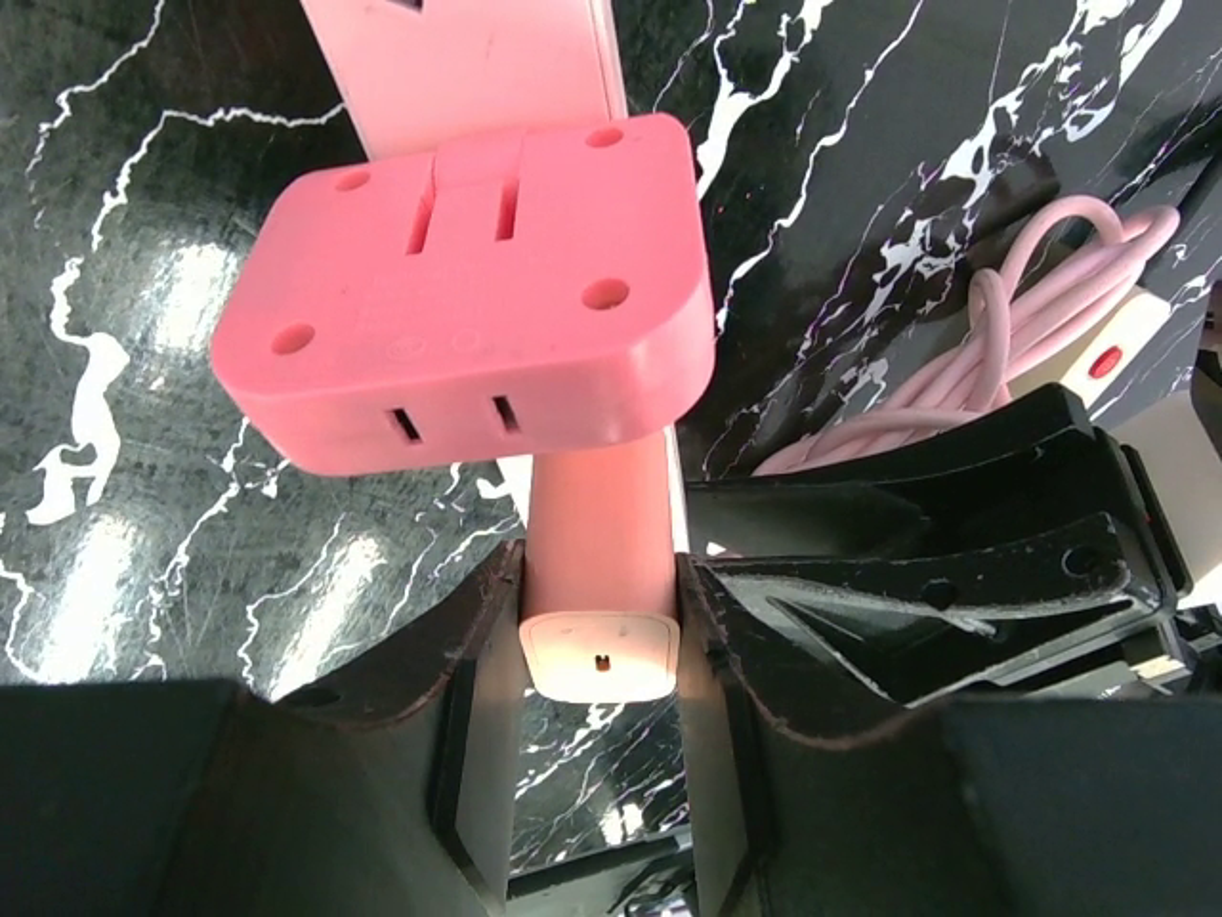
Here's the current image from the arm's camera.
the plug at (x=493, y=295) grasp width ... 6cm
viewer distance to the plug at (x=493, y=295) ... 9cm
